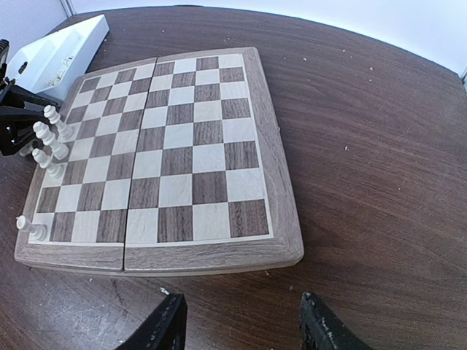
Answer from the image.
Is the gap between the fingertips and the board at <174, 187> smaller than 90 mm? no
